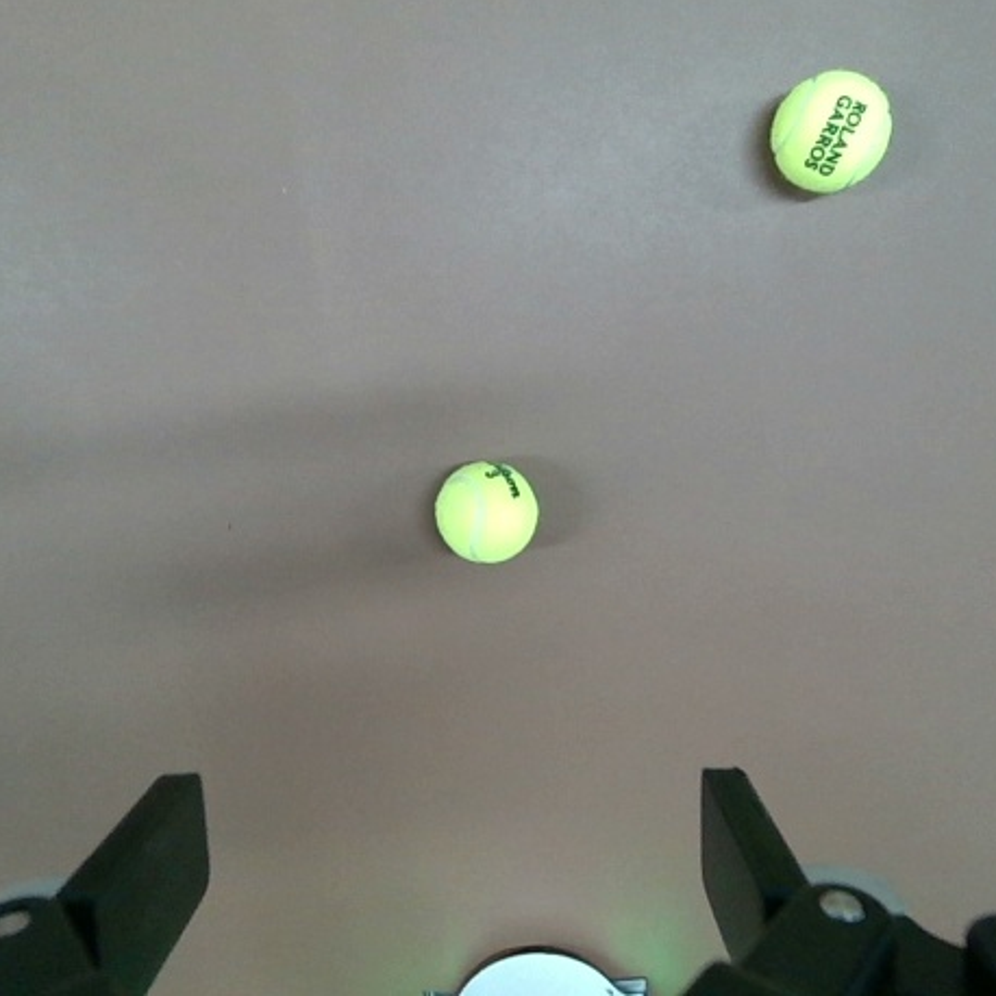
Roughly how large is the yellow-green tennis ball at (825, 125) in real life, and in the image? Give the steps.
Actual span ≈ 6.7 cm
Endpoints: (791, 91), (871, 171)
Span in the image = √((871 − 791)² + (171 − 91)²) = 113 px
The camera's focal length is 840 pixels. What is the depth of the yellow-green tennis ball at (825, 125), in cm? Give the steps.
Depth = focal length × actual span / span in the image = 840 × 6.7 / 113 = 49.8 cm
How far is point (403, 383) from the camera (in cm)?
58.3
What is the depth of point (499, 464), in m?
0.568
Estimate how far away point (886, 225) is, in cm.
55.5
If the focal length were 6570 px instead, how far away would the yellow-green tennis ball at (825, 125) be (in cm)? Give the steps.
Depth = focal length × actual span / span in the image = 6570 × 6.7 / 113 = 389.5 cm
